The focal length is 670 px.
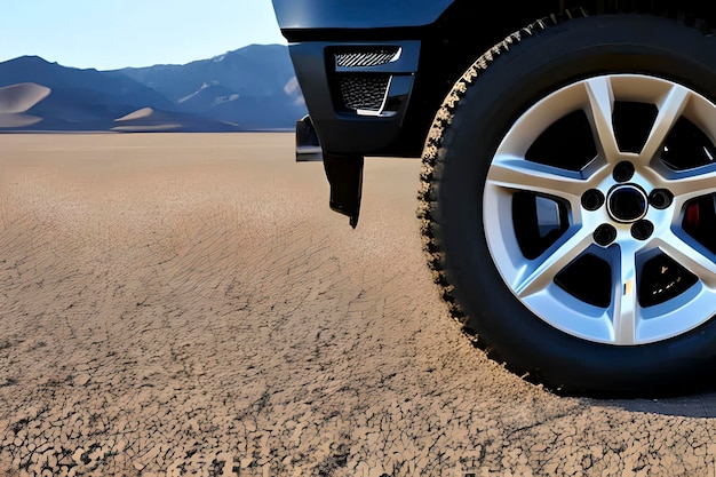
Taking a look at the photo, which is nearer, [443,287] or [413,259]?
[443,287]

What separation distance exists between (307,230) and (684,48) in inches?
102

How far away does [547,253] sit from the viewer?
2.04 metres

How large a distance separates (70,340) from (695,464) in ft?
6.78

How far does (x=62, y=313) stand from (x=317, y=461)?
1.56 m

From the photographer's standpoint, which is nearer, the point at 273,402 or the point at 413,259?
the point at 273,402

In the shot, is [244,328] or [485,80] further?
[244,328]

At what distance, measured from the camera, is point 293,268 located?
3369 millimetres

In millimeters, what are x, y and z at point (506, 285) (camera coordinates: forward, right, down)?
(1991, 443, 140)

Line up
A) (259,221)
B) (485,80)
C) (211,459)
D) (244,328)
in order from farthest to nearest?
(259,221)
(244,328)
(485,80)
(211,459)

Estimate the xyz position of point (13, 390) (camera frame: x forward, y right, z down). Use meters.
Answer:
(2.04, -1.06, 0.47)

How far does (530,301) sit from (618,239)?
1.10 ft

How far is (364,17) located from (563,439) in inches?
53.7

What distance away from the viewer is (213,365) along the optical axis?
223cm

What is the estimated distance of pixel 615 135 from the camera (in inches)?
84.8

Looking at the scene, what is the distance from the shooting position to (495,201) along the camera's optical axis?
2021mm

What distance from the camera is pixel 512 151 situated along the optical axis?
2.03 metres

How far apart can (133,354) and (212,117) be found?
77.5 meters

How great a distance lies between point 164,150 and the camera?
43.2 feet

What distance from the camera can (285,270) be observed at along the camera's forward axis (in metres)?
3.33

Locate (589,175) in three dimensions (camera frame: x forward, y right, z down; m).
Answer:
(2.04, 0.71, -0.19)

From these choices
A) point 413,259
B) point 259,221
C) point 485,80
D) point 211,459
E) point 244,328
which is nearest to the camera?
point 211,459

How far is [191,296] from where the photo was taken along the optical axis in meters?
2.97
